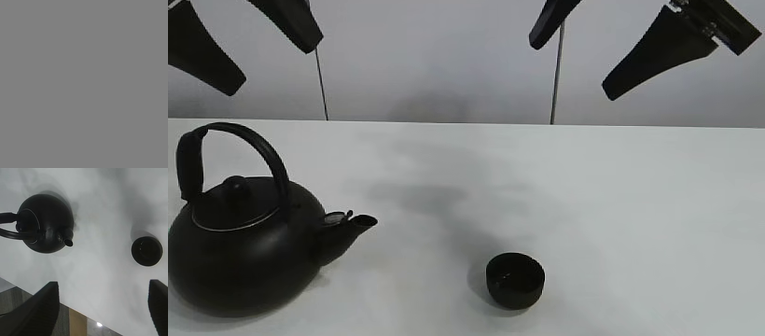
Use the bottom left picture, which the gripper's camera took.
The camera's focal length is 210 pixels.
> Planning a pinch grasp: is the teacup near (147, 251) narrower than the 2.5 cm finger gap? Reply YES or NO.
NO
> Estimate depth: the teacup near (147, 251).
330 mm
